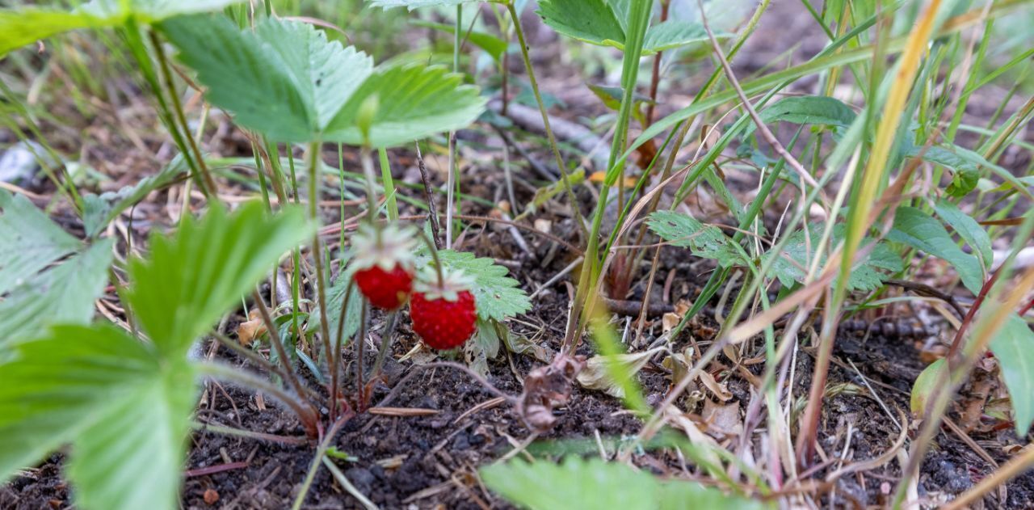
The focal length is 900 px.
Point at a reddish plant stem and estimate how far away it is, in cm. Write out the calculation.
Position in the image: (971, 314)
Edge pixels: (947, 358), (998, 268)
Apparent span = √((998 - 947)² + (358 - 268)²) = 103 px
Physical span ≈ 2.3 cm
Distance from the camera = focal length · physical span / apparent span = 900 · 2.3 / 103 = 20.1 cm
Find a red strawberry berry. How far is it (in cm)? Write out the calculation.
Position in the image: (384, 265)
Edge pixels: (380, 232), (388, 309)
Apparent span = √((388 - 380)² + (309 - 232)²) = 77 px
Physical span ≈ 1.4 cm
Distance from the camera = focal length · physical span / apparent span = 900 · 1.4 / 77 = 16.4 cm
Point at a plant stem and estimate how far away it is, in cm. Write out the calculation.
Position in the image: (338, 348)
Edge pixels: (331, 418), (350, 280)
Apparent span = √((350 - 331)² + (418 - 280)²) = 139 px
Physical span ≈ 2.8 cm
Distance from the camera = focal length · physical span / apparent span = 900 · 2.8 / 139 = 18.1 cm
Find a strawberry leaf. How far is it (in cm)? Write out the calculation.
Position in the image: (805, 255)
Edge pixels: (765, 254), (901, 267)
Apparent span = √((901 - 765)² + (267 - 254)²) = 137 px
Physical span ≈ 3.1 cm
Distance from the camera = focal length · physical span / apparent span = 900 · 3.1 / 137 = 20.4 cm
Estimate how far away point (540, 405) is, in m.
0.185
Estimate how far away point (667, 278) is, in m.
0.257
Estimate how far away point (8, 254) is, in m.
0.160
